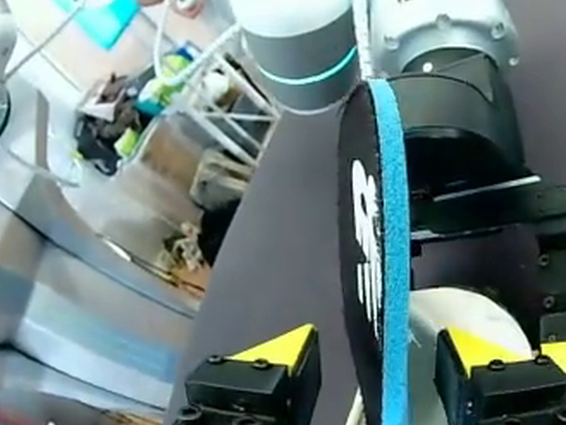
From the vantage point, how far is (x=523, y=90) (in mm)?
260

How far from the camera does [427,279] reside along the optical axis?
245 mm

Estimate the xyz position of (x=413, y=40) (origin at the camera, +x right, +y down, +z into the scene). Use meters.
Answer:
(0.069, -0.098, 0.178)

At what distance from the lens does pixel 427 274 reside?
24.7cm

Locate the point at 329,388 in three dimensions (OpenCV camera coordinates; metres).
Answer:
(0.029, 0.137, 0.258)

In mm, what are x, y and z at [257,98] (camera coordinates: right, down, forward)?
(-182, -697, 2190)

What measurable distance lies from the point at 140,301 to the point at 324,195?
530 millimetres

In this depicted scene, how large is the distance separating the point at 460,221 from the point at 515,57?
0.116 meters

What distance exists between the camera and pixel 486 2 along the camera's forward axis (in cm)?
15.7

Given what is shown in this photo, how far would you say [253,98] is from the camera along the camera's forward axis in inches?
86.12

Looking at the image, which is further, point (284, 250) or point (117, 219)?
point (117, 219)

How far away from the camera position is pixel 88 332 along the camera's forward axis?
0.586 metres

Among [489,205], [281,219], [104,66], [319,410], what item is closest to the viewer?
[489,205]

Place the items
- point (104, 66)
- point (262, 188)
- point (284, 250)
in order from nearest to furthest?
point (284, 250), point (262, 188), point (104, 66)

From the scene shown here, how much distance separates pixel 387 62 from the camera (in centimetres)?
20.1

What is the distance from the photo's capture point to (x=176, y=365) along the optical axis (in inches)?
27.23

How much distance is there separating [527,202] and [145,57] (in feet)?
8.907

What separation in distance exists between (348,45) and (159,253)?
7.903ft

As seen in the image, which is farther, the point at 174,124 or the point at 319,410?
the point at 174,124

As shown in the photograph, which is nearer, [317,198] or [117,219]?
[317,198]

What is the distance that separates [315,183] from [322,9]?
0.211 meters

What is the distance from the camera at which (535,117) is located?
0.237m

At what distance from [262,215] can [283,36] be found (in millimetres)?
249
